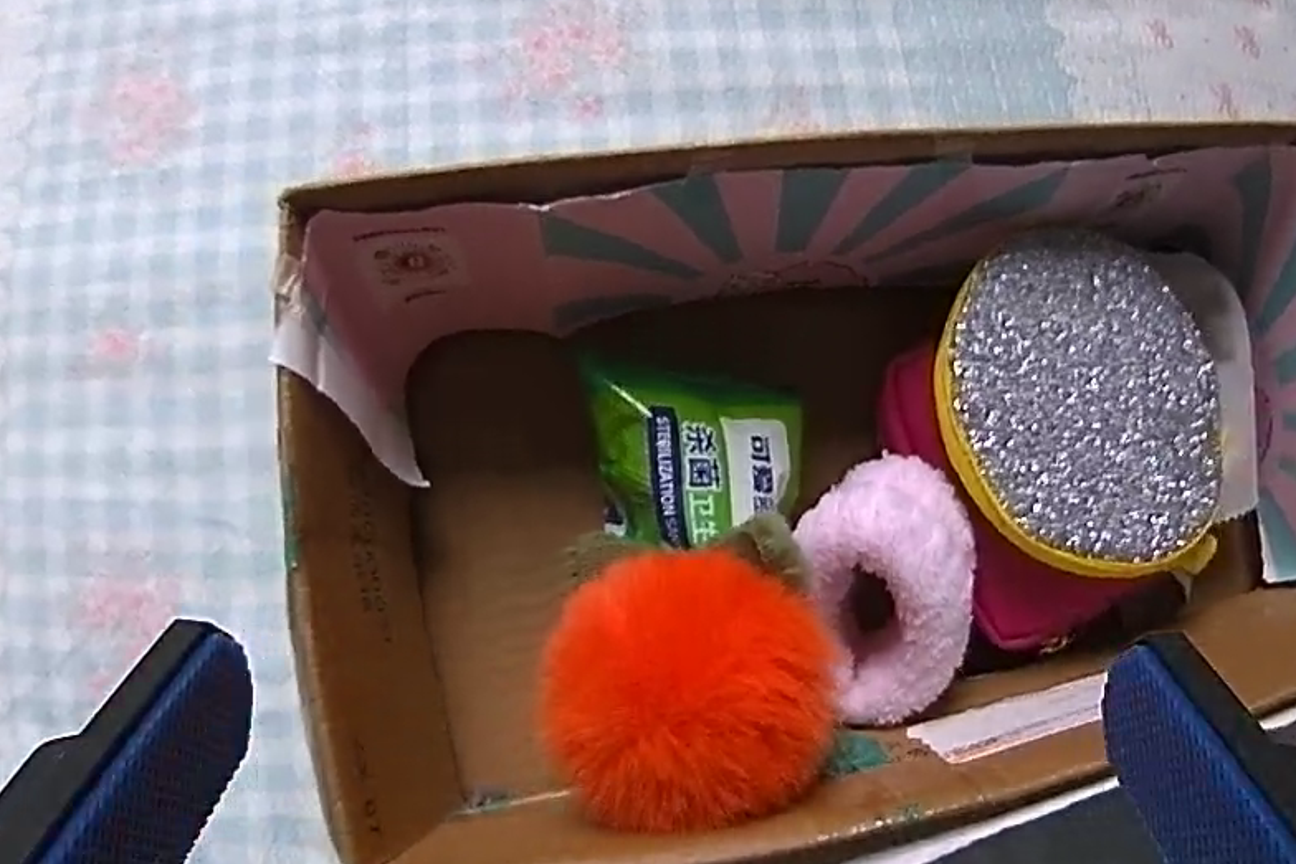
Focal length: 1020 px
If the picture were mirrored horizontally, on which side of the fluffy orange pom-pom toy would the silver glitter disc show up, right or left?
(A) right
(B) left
B

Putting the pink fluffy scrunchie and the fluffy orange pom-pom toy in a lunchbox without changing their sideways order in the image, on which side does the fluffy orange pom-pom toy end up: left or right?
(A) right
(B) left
B

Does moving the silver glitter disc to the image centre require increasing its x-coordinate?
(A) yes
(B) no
B

